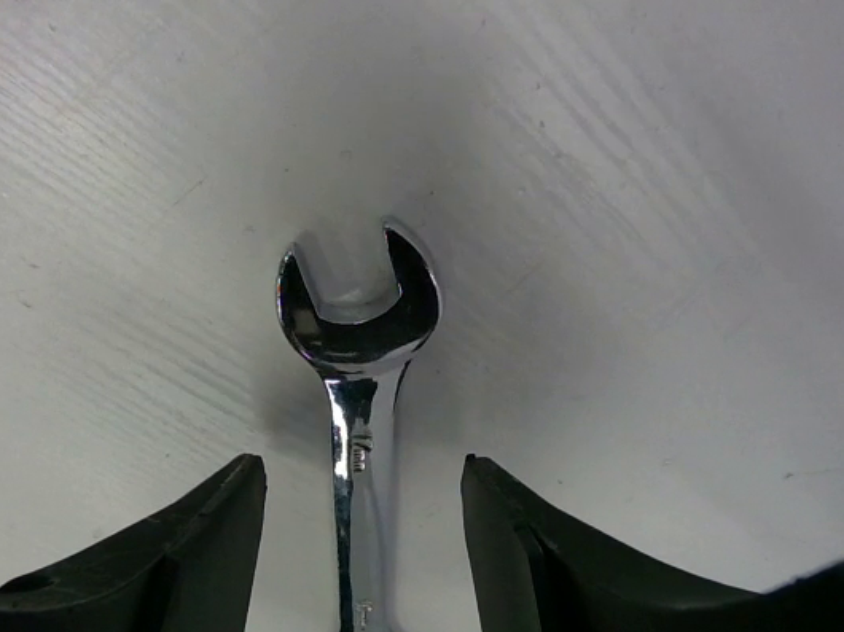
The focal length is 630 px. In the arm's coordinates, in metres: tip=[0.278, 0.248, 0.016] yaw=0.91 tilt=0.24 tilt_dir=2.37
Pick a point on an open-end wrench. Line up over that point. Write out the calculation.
Open-end wrench: pixel (357, 464)
Going straight down, the gripper lands at: (360, 446)
Gap right in the image ≈ -0.001 m
Gap up in the image ≈ -0.006 m
Image right, in the arm's axes = (cos(yaw), sin(yaw)) = (cos(0.91), sin(0.91)) = (0.614, 0.790)
Image up, in the arm's axes = (-sin(yaw), cos(yaw)) = (-0.790, 0.614)
Move = gap right × image right + gap up × image up = -0.001 × (0.614, 0.790) + (-0.006) × (-0.790, 0.614) = (0.004, -0.004) m
Goal = tip + move = (0.278, 0.248) + (0.004, -0.004) = (0.282, 0.244) m
Distance to move = √(0.004² + (-0.004)²) = 0.006 m
Lined up before moving (within 0.02 m)? 0.006 < 0.02, so yes
